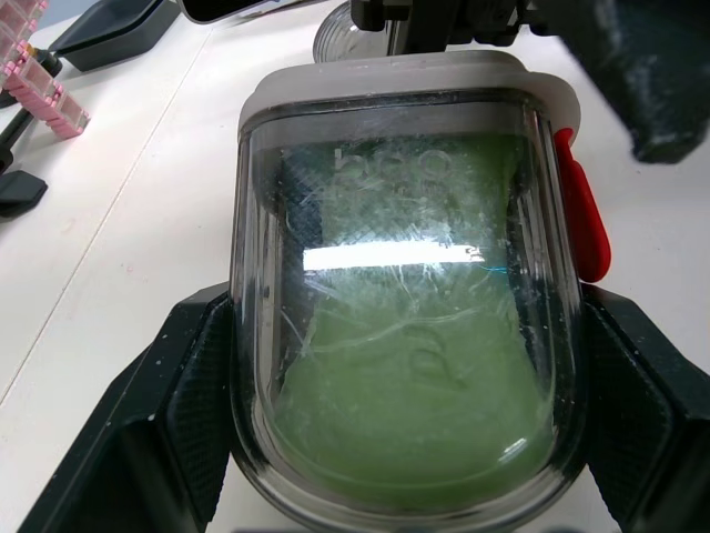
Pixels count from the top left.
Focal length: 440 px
Operator: Estimate how far the spot at pixel 159,344 lies from the spot at pixel 384,273 in the physical scene. I need it in millimetres. Roughly is fine.
Robot: 38 millimeters
Operator: Locate a red latch with one point.
Robot: 582,222
Operator: Compare the spot at pixel 133,184 with the spot at pixel 300,123: which one is closer to the camera?
Robot: the spot at pixel 300,123
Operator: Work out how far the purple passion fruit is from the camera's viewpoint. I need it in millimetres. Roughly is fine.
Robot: not in the image
